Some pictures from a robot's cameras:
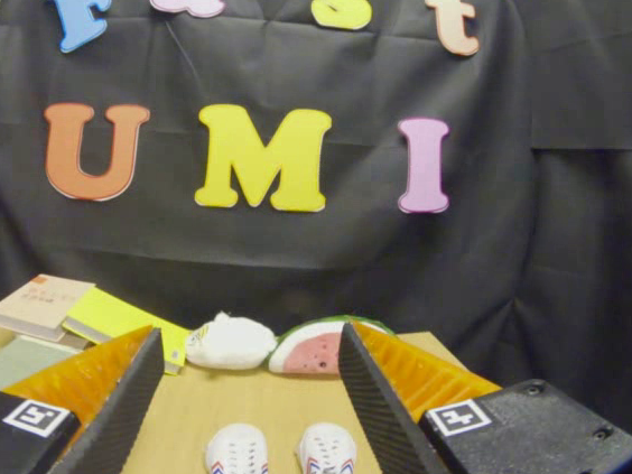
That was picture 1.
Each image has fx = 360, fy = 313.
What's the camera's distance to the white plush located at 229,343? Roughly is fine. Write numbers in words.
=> sixty-eight centimetres
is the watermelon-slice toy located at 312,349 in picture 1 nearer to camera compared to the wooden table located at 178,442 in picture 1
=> no
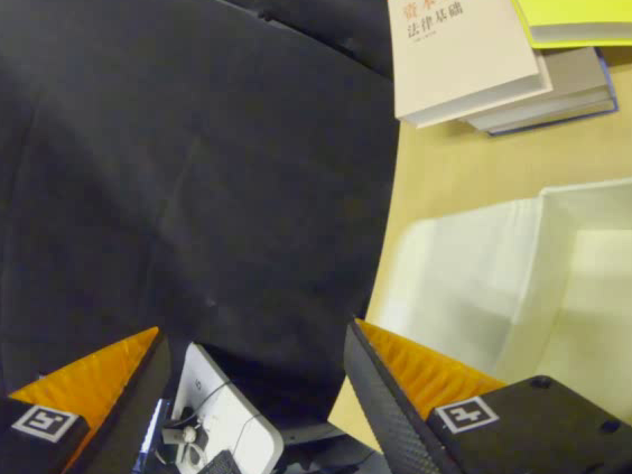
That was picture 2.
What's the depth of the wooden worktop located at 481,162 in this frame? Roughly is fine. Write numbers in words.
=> forty-three centimetres
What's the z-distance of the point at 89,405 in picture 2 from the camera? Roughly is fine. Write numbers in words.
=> eight centimetres
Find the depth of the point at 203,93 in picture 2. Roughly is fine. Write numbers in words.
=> sixty-two centimetres
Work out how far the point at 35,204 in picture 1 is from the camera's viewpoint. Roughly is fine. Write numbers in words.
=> seventy-eight centimetres
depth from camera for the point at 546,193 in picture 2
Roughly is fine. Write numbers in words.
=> thirty-four centimetres
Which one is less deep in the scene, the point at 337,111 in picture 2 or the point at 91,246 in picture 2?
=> the point at 91,246 in picture 2
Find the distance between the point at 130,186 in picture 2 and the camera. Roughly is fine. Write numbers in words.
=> sixty-three centimetres
